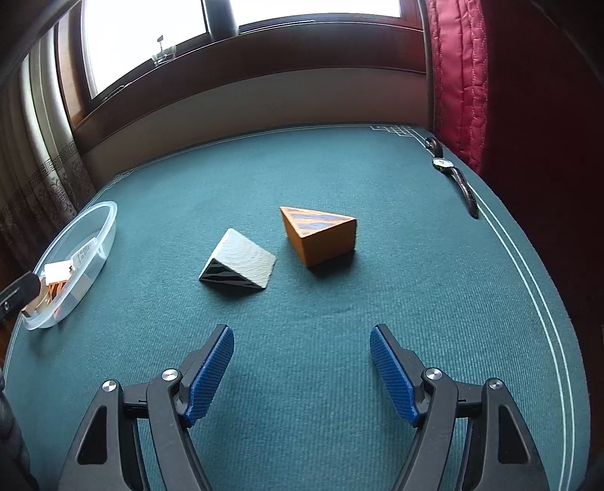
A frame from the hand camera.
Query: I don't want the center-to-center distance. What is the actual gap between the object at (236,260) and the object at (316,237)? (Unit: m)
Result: approx. 0.016 m
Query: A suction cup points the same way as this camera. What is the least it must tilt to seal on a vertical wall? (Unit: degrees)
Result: approx. 45°
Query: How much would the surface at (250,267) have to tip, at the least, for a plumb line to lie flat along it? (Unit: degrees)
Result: approx. 46°
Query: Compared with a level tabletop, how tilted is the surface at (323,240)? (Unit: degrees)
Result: approx. 87°
